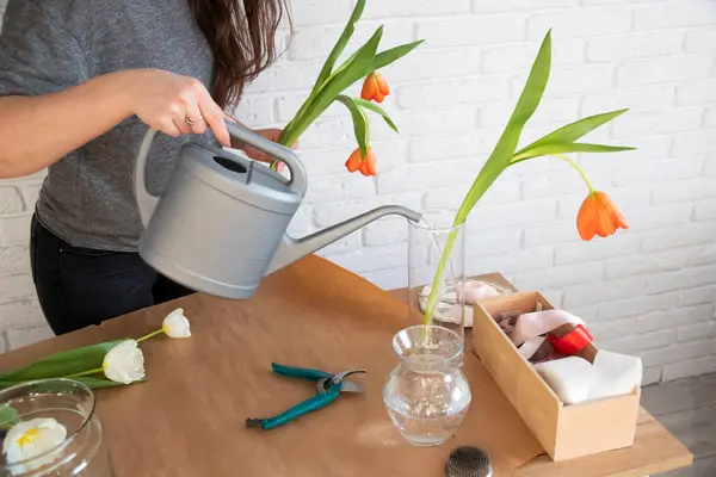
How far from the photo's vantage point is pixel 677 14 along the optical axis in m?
1.39

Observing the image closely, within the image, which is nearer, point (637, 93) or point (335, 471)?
point (335, 471)

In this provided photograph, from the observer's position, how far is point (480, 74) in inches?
52.6

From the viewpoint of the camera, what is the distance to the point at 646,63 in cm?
141

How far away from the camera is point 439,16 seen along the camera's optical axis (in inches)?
49.9

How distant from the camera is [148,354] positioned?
0.87 meters

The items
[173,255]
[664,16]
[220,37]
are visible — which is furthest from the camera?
[664,16]

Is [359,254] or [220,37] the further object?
[359,254]

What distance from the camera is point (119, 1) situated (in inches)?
34.3

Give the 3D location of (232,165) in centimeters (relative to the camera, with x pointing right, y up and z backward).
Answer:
(-11, 7, -66)

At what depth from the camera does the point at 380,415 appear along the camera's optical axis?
0.76m

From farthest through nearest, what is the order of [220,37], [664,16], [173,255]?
[664,16] → [220,37] → [173,255]

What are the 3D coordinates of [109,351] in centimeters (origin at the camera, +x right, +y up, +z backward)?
(-27, -12, -81)

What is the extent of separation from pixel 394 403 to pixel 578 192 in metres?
0.90

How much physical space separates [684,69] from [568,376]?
973 mm

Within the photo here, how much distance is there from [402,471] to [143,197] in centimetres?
35

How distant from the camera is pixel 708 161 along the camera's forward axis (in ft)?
5.05

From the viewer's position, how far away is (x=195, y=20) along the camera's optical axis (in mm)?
994

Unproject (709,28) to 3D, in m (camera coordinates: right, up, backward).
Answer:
(0.67, 0.40, -1.42)

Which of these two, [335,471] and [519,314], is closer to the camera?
[335,471]

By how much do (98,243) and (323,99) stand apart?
0.40 metres

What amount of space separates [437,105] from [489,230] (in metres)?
0.29

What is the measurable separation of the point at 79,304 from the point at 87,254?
0.07 m
